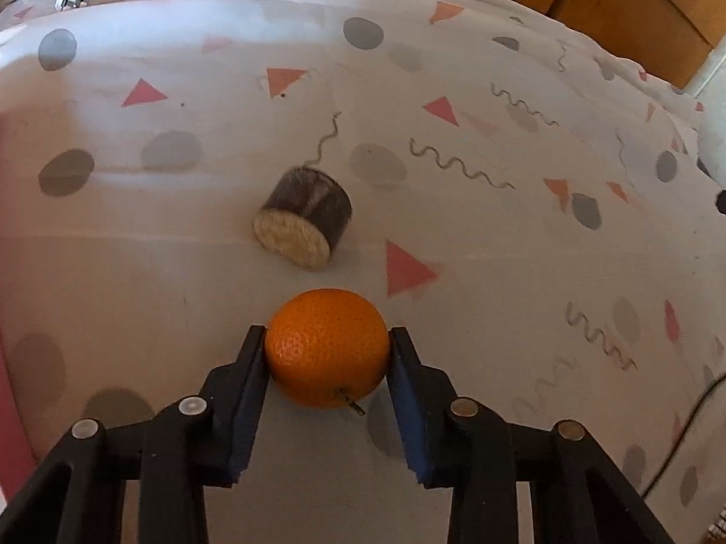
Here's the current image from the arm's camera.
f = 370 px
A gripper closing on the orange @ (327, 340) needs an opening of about 0.035 m.
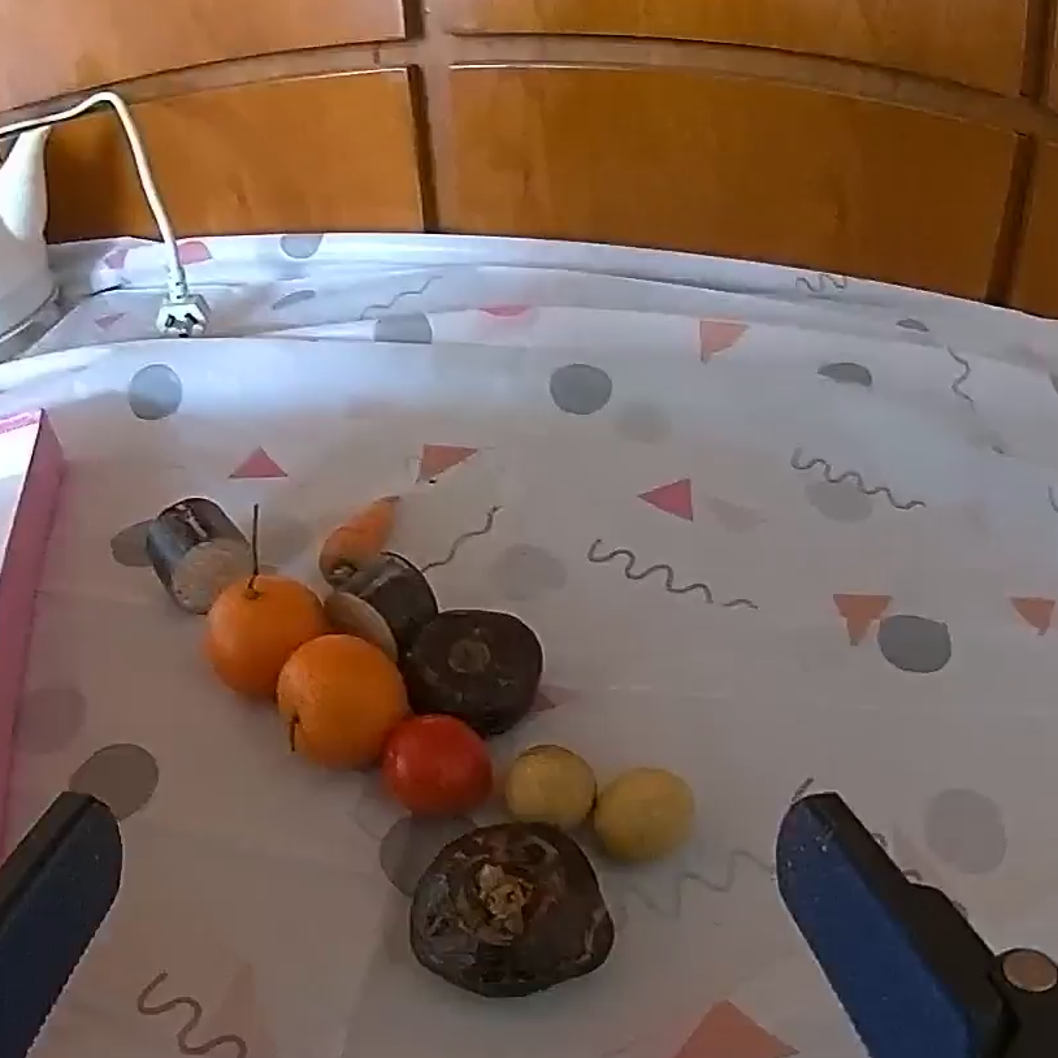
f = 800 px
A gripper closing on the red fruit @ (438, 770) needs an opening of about 0.030 m.
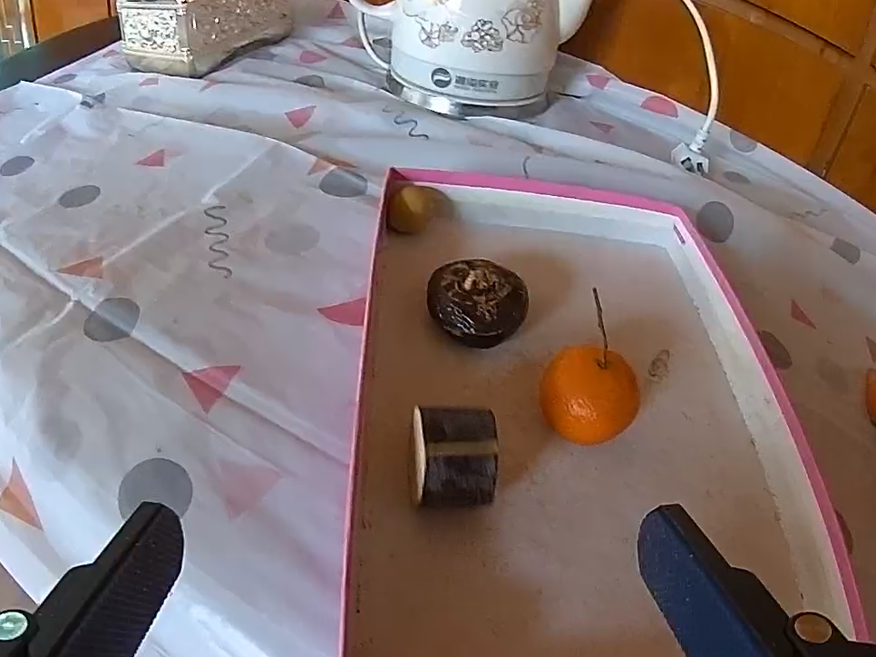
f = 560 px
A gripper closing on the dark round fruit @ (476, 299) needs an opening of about 0.046 m.
